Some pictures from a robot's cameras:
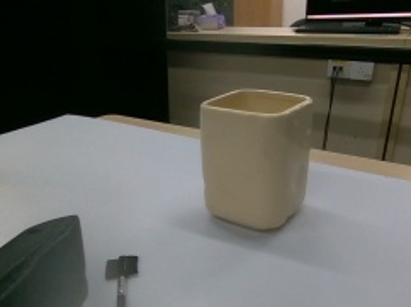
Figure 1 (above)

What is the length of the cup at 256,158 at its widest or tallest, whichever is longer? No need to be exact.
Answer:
14 cm.
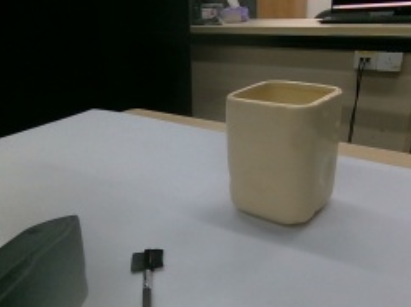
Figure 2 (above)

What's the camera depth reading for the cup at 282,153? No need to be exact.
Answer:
29 cm.
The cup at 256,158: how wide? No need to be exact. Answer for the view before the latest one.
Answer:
10 cm.
